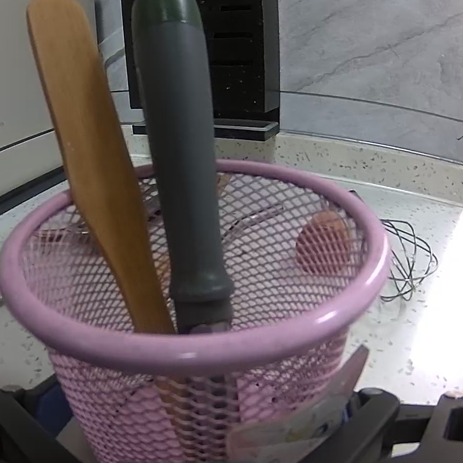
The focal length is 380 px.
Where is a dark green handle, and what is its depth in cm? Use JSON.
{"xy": [167, 25], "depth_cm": 8.3}
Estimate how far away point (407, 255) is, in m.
0.239
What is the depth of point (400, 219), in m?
0.287
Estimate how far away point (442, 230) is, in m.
0.269
